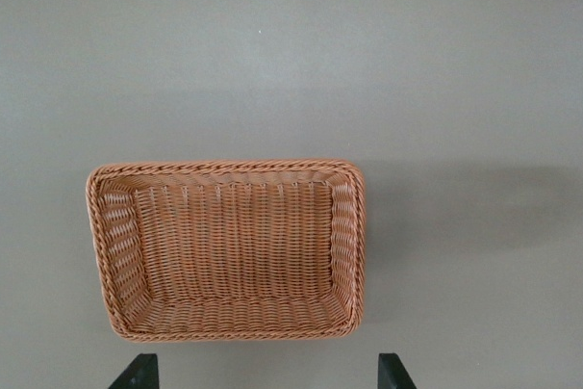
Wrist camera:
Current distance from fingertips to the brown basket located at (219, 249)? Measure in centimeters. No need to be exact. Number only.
38

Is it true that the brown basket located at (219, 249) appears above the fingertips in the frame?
yes

